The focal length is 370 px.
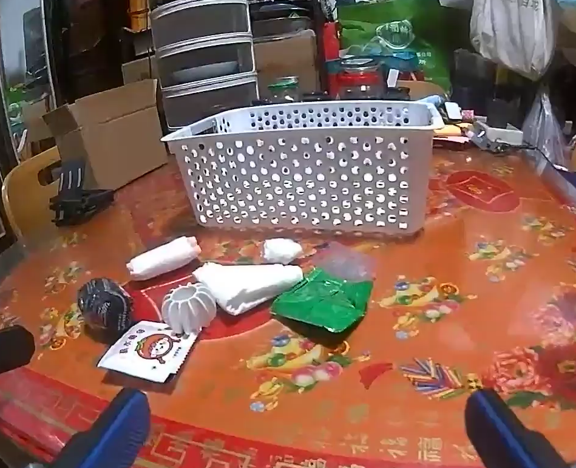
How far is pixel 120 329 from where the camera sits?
0.275 meters

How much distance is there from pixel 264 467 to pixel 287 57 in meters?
1.192

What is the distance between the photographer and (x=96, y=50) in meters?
1.165

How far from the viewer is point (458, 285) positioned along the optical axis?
0.302 meters

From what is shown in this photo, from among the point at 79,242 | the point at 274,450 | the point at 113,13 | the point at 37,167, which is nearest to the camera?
the point at 274,450

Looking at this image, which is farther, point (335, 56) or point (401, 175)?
point (335, 56)

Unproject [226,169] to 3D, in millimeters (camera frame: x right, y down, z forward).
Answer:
(-65, -69, 388)

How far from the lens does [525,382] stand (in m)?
0.197

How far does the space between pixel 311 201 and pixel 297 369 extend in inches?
7.42

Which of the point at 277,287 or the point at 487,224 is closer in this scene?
the point at 277,287

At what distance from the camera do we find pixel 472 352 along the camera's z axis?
23.1 cm

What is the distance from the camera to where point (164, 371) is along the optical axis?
23.8 centimetres

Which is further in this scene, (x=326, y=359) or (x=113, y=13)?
(x=113, y=13)

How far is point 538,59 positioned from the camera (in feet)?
2.324

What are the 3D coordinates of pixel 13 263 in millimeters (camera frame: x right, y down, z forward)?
(-434, 30, 471)

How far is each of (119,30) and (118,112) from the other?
0.865m

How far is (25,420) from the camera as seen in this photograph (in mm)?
211

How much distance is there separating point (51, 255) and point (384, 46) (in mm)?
1134

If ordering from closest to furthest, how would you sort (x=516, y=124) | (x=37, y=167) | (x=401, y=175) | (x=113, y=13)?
1. (x=401, y=175)
2. (x=37, y=167)
3. (x=516, y=124)
4. (x=113, y=13)

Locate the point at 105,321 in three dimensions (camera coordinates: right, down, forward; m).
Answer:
(-0.148, 0.066, 0.268)

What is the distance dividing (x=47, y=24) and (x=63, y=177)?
733 mm

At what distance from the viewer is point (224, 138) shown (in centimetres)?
37.0

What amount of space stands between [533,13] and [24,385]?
1.144 meters
